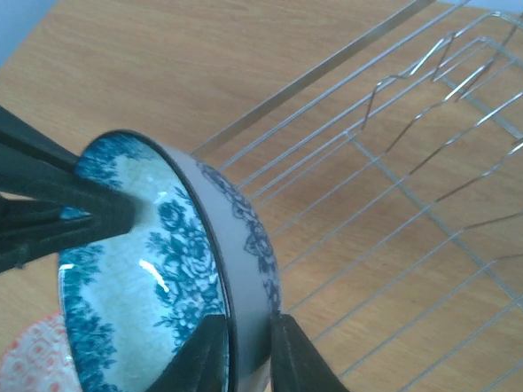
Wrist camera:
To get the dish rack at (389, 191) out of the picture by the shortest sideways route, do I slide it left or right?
right

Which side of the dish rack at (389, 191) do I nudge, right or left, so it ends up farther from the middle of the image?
left

